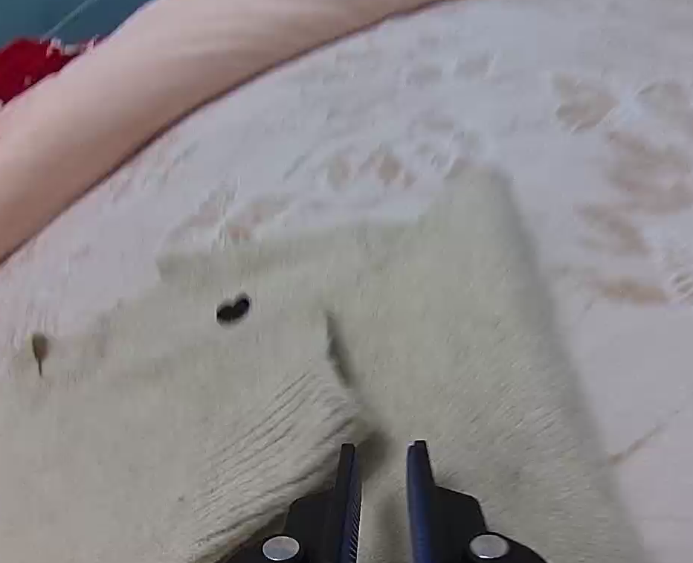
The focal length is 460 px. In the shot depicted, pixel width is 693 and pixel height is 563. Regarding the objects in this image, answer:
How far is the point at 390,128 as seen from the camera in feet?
1.03

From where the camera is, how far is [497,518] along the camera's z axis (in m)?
0.12

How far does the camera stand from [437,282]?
7.54 inches

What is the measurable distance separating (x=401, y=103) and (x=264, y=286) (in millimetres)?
200

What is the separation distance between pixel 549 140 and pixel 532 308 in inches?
5.26

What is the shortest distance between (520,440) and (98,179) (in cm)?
61.8

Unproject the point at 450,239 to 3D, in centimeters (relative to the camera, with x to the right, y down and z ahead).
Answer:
(4.7, -2.0, 20.8)

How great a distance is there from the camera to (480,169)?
24.2 centimetres

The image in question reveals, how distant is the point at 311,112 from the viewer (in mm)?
394

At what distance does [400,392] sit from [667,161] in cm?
19.2

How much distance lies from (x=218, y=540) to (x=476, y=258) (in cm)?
15.3

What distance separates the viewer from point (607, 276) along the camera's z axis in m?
0.16

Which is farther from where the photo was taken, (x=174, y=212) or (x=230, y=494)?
(x=174, y=212)

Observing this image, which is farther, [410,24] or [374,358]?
[410,24]

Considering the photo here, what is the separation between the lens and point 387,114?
0.34m

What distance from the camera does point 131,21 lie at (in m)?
0.69

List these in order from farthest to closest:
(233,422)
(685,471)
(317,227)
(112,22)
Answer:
(112,22) > (317,227) > (233,422) > (685,471)

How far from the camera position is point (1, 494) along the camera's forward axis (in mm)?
203

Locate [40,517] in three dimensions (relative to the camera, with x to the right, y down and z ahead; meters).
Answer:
(-0.165, 0.114, 0.179)

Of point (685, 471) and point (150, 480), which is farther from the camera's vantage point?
point (150, 480)

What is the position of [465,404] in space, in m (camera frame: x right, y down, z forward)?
(0.040, 0.041, 0.147)

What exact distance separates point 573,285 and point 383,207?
4.46 inches

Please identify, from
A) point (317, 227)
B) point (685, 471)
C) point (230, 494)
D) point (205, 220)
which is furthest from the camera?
point (205, 220)
